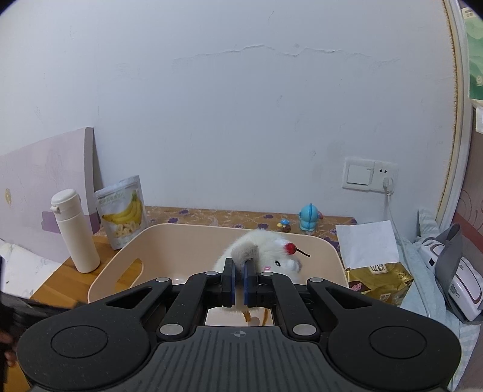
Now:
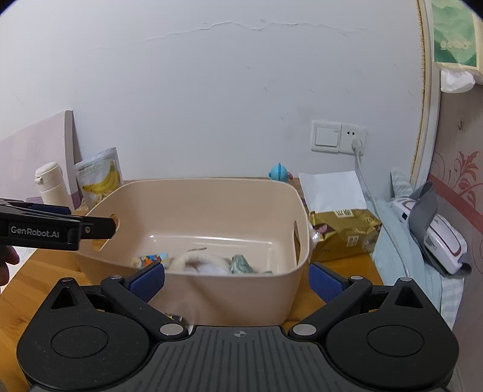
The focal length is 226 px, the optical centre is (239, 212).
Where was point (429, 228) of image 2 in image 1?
[454, 276]
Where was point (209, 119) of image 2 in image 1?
[239, 151]
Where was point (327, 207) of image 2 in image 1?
[362, 262]
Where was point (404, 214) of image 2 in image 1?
[431, 260]
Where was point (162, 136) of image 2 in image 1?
[188, 165]
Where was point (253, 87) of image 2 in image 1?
[286, 119]
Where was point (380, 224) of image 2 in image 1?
[412, 279]
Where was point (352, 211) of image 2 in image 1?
[385, 266]
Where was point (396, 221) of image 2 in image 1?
[423, 268]
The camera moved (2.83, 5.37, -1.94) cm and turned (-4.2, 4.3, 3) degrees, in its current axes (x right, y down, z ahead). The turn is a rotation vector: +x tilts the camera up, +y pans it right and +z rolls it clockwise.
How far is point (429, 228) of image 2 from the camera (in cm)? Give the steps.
Same point in image 1: (454, 276)
Lens distortion: too large to triangulate
Estimated depth ≈ 36.0 cm
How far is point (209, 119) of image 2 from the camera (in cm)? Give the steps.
Same point in image 1: (239, 151)
Lens distortion: too large to triangulate
Estimated depth ≈ 57.6 cm
